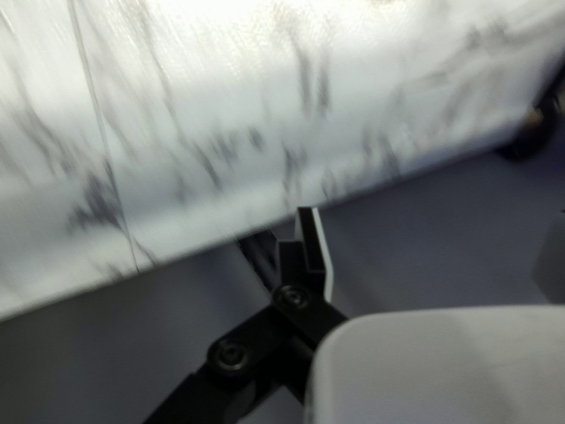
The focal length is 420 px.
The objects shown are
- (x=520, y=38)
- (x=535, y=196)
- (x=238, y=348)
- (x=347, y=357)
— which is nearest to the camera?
(x=347, y=357)

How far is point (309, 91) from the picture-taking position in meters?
0.40

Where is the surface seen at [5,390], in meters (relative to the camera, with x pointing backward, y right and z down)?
(-0.381, -0.265, 0.171)

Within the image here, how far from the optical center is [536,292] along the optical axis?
20.69 inches

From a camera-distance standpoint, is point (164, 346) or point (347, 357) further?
point (164, 346)

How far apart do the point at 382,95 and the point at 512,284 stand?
288mm

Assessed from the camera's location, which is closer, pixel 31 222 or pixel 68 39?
pixel 68 39

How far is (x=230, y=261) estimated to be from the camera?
501 millimetres

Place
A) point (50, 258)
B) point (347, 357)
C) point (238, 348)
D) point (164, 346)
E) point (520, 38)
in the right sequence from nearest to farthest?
1. point (347, 357)
2. point (238, 348)
3. point (50, 258)
4. point (164, 346)
5. point (520, 38)

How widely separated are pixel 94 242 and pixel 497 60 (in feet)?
1.67

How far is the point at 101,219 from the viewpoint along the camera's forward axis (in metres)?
0.38

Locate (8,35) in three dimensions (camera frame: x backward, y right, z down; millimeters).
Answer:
(-238, -163, -105)

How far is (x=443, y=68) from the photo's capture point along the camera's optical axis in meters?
0.48

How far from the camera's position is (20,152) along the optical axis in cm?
29.3

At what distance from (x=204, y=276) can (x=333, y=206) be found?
0.20 metres

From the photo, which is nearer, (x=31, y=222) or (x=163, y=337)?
(x=31, y=222)

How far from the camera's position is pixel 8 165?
0.967 feet

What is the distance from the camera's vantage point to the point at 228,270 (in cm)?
49.4

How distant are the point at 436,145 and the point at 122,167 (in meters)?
0.43

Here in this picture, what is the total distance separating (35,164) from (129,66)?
0.10 meters

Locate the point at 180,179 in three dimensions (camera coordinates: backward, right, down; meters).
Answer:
(-0.392, -0.098, -0.031)

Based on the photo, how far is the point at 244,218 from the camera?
48.6cm

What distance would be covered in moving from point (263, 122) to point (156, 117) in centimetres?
10.6
